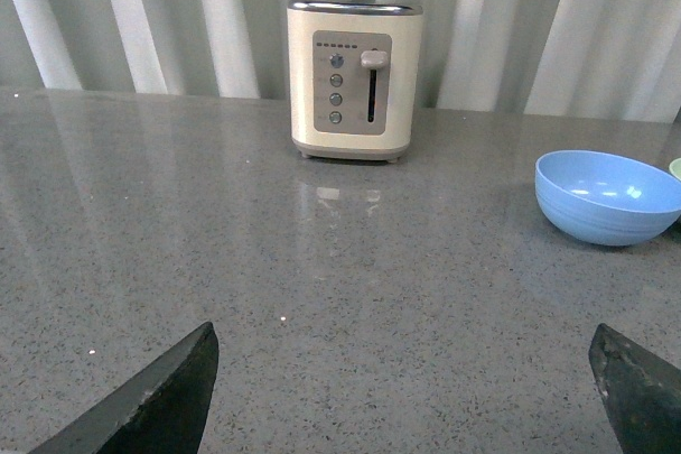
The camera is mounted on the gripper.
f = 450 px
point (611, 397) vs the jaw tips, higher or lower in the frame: lower
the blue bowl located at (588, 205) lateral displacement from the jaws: 18.2cm to the right
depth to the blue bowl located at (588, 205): 36.7cm
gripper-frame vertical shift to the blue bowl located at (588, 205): 8.6cm down
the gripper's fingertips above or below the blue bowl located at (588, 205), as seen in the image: below
